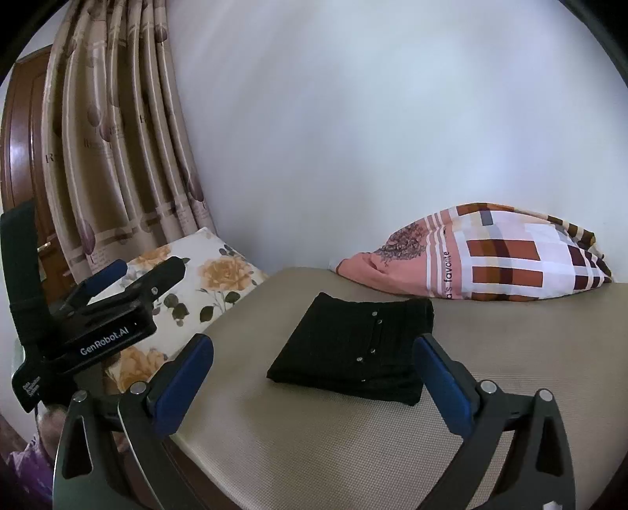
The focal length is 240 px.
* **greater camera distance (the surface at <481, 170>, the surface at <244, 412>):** the surface at <481, 170>
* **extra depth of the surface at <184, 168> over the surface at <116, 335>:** 0.879 meters
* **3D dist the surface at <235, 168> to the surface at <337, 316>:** 0.809 meters
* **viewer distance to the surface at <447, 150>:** 0.535 meters
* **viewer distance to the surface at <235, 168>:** 0.949 meters
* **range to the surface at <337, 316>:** 0.482 meters
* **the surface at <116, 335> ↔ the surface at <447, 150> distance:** 0.742 meters
